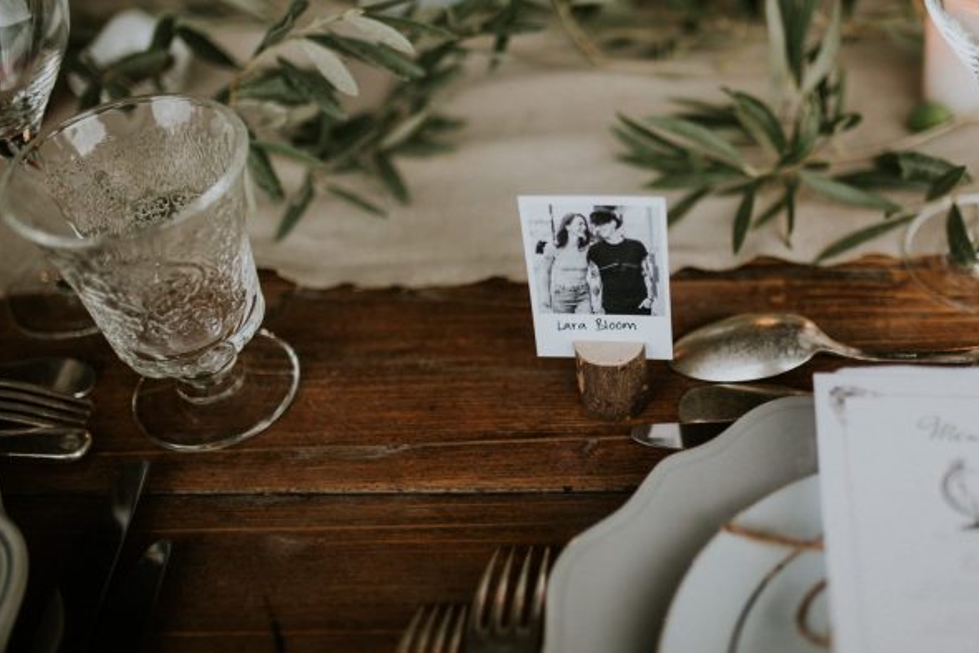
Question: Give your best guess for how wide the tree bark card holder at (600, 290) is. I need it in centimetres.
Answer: 5.2 centimetres

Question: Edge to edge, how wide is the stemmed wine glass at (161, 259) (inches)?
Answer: 2.7 inches

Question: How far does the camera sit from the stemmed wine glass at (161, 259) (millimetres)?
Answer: 546 millimetres

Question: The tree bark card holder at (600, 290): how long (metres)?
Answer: 0.084 metres

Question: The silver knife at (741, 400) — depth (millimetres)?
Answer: 573 millimetres

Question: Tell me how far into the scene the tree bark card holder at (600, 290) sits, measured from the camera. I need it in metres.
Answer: 0.564 metres

